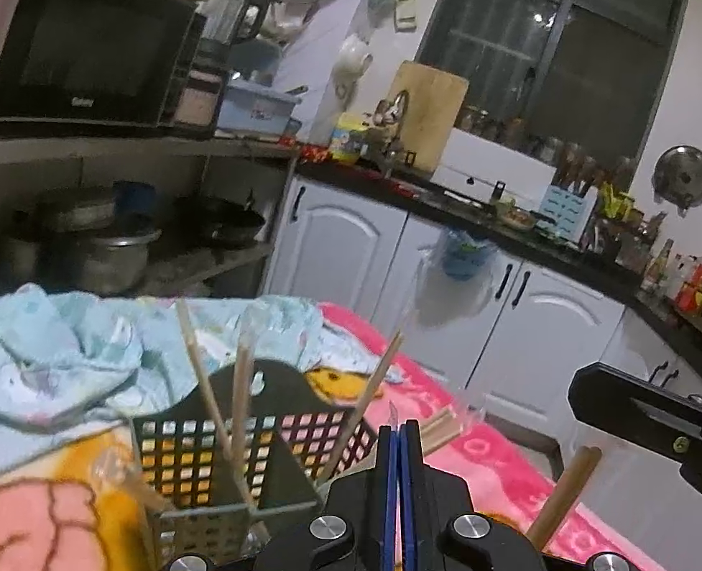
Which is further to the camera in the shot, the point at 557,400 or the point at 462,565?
the point at 557,400

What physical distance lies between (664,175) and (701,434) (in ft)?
6.781

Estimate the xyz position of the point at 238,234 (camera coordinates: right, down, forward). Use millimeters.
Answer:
(-361, -166, 1385)

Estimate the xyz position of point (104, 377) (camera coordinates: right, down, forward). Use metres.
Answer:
(-0.245, 0.083, 0.383)

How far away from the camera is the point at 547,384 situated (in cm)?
146.0

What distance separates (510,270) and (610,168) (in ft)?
2.968

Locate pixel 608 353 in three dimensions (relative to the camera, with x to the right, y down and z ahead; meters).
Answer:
(0.890, 0.219, 1.342)

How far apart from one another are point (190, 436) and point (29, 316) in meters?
0.309

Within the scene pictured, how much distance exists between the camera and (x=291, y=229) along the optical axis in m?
1.582

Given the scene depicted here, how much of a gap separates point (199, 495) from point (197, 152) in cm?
83.0

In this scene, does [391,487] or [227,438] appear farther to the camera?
[227,438]

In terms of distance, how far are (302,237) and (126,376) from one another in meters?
1.204

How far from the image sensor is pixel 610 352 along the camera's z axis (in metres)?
1.321

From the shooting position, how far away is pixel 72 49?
1.706 feet

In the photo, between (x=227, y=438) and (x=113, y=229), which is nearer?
(x=227, y=438)

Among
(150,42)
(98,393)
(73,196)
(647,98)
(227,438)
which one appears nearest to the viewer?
(227,438)

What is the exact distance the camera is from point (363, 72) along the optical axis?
1.747 metres

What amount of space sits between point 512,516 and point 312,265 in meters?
1.258

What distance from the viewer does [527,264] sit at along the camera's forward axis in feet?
4.543

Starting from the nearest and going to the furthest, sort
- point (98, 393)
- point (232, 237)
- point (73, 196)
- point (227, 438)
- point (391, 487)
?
point (391, 487)
point (227, 438)
point (98, 393)
point (73, 196)
point (232, 237)

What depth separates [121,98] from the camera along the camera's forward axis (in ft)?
2.202

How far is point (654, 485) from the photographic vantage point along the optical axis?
0.828 meters

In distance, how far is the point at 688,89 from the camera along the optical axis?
1.495m
